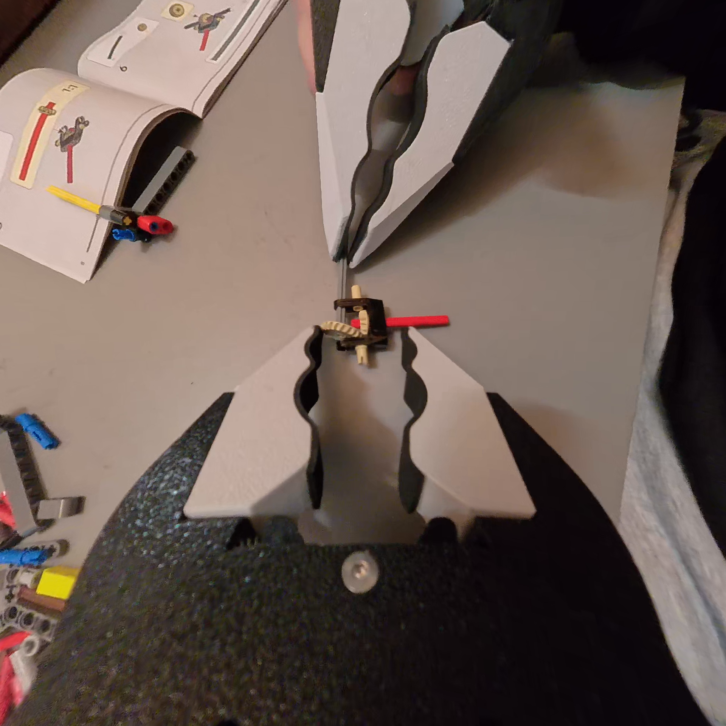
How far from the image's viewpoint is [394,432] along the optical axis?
142 mm

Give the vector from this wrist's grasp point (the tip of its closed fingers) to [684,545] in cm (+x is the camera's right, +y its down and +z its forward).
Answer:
(17.6, 11.4, 1.4)

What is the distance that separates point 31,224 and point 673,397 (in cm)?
38.0

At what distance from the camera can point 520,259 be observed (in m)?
0.16

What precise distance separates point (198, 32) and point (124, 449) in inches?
11.16

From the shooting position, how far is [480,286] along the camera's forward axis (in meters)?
0.16

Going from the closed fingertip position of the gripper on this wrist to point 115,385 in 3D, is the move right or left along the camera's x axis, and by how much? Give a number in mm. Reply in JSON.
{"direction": "left", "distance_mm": 127}

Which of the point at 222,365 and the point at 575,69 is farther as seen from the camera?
the point at 575,69

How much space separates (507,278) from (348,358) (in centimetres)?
9.2

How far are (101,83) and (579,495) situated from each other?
0.35 meters

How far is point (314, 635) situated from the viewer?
0.04 m

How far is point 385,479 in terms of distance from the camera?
0.14 m

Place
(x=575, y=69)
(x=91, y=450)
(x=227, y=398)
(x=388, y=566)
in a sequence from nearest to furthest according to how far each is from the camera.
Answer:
(x=388, y=566) < (x=227, y=398) < (x=91, y=450) < (x=575, y=69)

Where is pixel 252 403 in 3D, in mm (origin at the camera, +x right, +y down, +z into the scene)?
(-33, 12, 90)

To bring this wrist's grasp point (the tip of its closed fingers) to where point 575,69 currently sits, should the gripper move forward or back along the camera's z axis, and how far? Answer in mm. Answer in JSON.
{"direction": "forward", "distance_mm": 36}

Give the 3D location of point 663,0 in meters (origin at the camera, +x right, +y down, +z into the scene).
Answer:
(0.151, -0.182, 0.153)

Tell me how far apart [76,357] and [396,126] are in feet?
0.74

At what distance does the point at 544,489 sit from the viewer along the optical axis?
0.221 ft

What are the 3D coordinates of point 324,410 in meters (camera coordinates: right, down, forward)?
(-0.019, 0.023, 0.147)

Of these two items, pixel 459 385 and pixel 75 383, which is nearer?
pixel 459 385

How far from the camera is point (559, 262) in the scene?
0.519 feet

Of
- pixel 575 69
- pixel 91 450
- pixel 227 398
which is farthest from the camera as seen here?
pixel 575 69

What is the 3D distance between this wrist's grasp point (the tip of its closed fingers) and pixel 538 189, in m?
0.13

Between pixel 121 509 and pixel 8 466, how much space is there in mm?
138

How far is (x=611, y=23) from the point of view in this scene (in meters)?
0.17

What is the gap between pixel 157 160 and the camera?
0.627 ft
